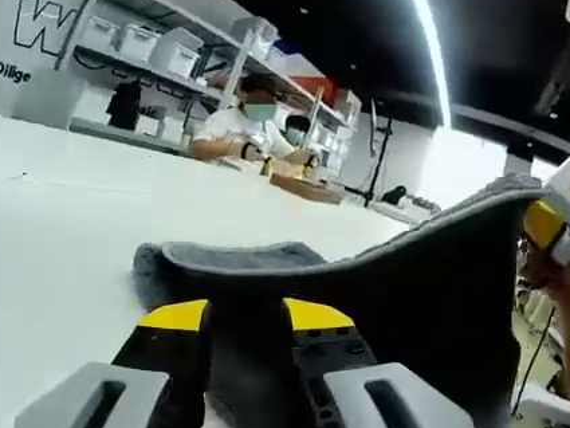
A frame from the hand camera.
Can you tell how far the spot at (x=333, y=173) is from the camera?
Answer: 16.0 ft
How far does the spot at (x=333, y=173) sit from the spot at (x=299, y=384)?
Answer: 16.2 ft
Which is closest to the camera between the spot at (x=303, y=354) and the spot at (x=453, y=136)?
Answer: the spot at (x=303, y=354)
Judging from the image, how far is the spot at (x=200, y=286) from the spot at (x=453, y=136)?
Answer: 19.7 ft
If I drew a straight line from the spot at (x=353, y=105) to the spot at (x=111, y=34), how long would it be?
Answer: 14.4 ft
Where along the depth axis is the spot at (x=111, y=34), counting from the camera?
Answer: 5.2 ft
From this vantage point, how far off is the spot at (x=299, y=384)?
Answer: 0.2 ft
